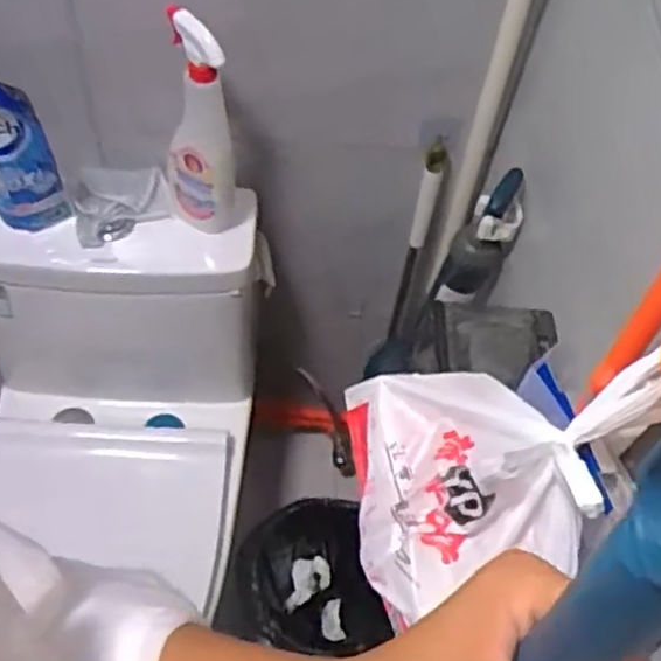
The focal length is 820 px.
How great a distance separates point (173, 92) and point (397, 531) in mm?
713

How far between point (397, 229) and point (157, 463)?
500 mm

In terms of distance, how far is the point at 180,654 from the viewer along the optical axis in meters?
0.336

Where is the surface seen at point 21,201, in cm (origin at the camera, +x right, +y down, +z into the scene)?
(-38.5, -16.0, 102.8)

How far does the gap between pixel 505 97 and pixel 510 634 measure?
0.889m

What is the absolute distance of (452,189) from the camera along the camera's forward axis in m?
1.193

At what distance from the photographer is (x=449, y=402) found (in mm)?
629

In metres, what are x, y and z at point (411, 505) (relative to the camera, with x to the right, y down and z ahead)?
(0.060, 0.129, 0.602)

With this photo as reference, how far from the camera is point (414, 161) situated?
112.6cm

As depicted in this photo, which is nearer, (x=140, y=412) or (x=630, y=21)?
(x=630, y=21)

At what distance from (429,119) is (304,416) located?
0.737 meters

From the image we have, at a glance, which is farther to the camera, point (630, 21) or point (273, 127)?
point (273, 127)

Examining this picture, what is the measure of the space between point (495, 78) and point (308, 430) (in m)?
0.843

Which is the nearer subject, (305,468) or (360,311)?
(360,311)

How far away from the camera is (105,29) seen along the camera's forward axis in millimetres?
998

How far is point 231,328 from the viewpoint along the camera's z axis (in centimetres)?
130.7

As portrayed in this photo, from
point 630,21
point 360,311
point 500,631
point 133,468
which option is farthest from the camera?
point 360,311

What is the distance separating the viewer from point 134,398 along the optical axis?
1.325 m

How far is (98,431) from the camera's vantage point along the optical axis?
4.083 feet

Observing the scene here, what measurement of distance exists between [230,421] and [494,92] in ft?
2.136

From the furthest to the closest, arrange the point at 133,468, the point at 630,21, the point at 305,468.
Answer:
the point at 305,468
the point at 133,468
the point at 630,21

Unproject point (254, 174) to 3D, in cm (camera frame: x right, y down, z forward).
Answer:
(-10.7, -21.7, 116.3)

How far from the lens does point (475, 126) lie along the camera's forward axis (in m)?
1.085
